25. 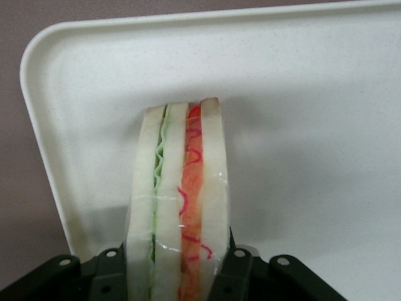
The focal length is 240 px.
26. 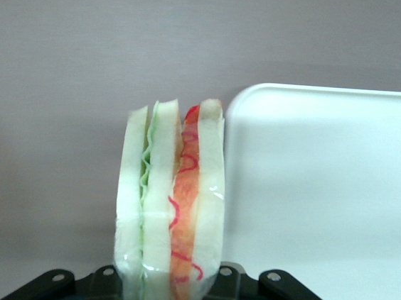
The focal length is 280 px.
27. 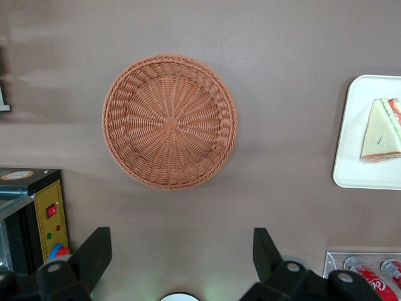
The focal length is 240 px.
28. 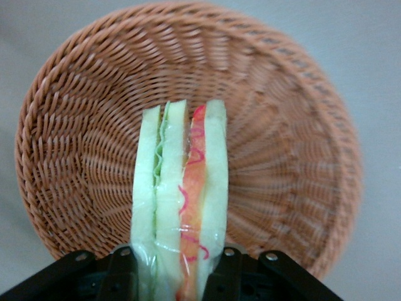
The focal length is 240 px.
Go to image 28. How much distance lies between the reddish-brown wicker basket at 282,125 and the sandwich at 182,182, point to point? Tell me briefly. Approximately 13.3 centimeters.
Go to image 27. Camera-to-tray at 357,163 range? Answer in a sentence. Its depth is about 58.6 centimeters.
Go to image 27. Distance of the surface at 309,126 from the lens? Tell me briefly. Maybe 56.9 centimeters.
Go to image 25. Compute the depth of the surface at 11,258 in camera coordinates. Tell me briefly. 18.5 centimeters or so.
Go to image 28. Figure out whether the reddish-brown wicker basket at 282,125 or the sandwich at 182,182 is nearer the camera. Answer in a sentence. The sandwich is closer.
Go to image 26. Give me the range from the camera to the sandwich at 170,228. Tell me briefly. Maybe 11.2 centimeters.
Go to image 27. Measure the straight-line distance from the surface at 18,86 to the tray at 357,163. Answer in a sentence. The distance is about 82.2 centimeters.
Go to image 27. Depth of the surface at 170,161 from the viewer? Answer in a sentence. That's 58.2 centimeters.
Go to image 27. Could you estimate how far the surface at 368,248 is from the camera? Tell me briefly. Somewhere near 64.1 centimeters.
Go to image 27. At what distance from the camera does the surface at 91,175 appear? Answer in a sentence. It's about 60.6 centimeters away.
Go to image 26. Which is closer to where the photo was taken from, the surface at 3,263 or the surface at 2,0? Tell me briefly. Going with the surface at 2,0.
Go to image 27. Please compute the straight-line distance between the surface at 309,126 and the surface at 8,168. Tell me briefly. Just about 73.3 centimeters.
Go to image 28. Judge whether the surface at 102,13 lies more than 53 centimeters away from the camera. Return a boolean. false
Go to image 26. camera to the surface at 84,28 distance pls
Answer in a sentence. The surface at 84,28 sits about 23.5 centimeters away.
